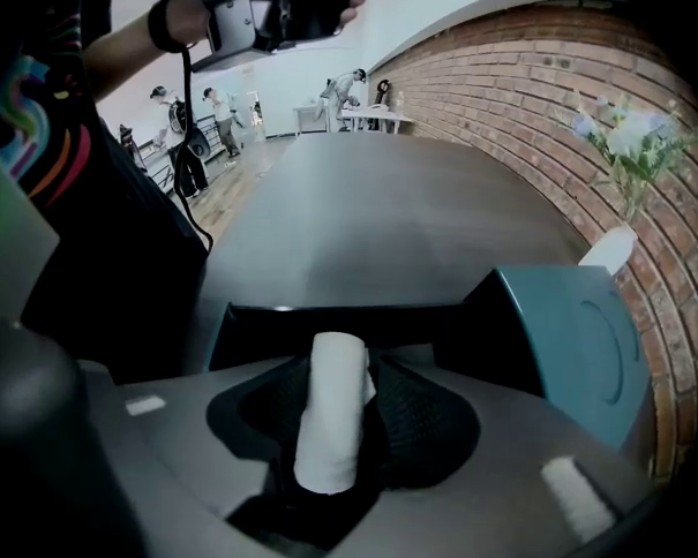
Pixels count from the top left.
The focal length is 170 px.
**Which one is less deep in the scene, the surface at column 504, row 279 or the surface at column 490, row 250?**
the surface at column 504, row 279

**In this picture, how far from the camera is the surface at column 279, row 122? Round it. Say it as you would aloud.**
one hundred forty-five inches

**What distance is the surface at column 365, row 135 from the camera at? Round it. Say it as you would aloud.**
twenty-three inches

